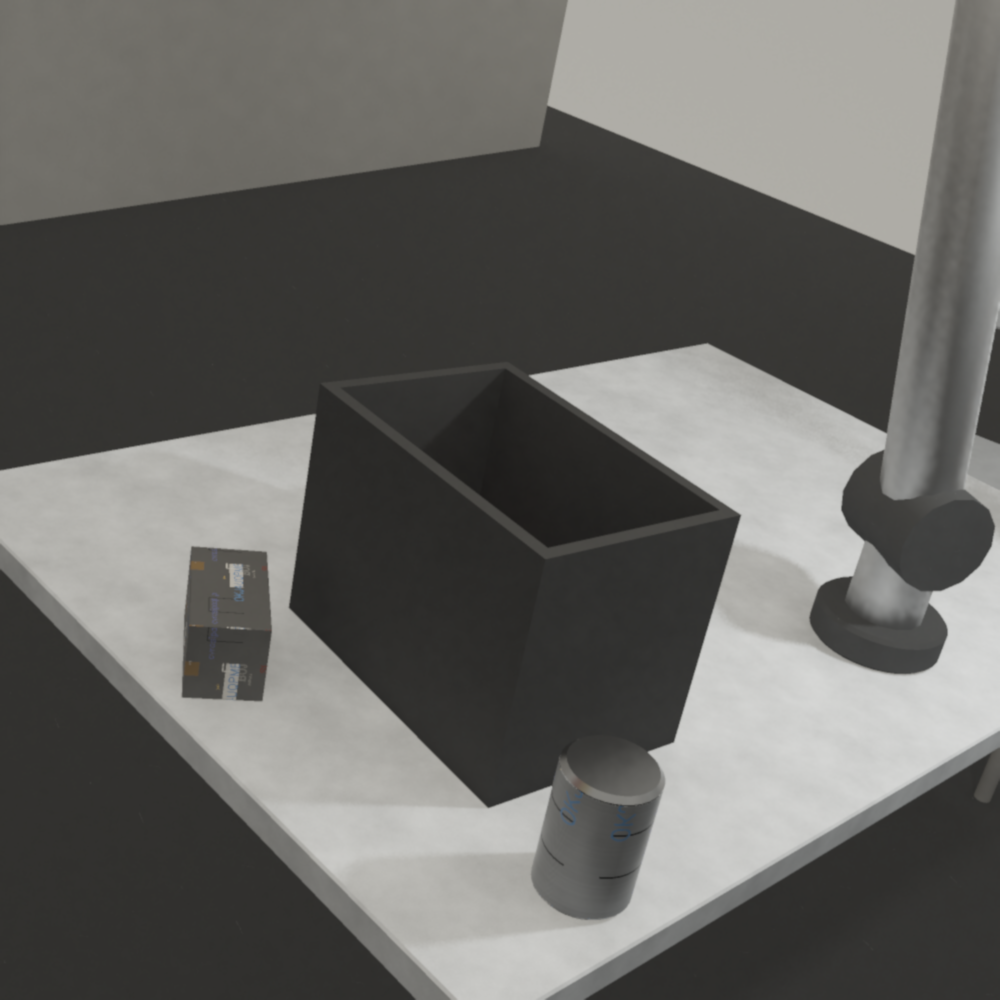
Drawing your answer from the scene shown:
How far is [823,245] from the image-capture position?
5600 mm

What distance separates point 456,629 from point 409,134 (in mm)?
4604

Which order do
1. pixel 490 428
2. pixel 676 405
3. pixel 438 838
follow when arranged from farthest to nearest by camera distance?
pixel 676 405
pixel 490 428
pixel 438 838

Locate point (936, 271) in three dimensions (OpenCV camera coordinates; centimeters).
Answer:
(37.1, -19.4, 122.0)

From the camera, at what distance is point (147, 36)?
13.883 feet

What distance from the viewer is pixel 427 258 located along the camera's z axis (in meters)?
4.53

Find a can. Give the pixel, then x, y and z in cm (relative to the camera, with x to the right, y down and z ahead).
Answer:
(597, 826), at (6.5, 21.8, 95.9)

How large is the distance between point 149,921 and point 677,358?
104.9 cm

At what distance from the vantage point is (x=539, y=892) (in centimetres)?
100.7

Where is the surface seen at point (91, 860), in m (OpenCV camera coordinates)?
(-0.551, 0.486, 1.938)

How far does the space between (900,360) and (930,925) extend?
1170 mm

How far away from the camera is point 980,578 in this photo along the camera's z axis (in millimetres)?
1602

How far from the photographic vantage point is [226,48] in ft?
14.78

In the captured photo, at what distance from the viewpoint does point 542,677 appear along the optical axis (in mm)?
1053

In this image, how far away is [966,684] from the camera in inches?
54.63

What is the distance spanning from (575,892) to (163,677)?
1.272 ft

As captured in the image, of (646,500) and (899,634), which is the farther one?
(899,634)

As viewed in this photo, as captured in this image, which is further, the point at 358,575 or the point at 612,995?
the point at 612,995
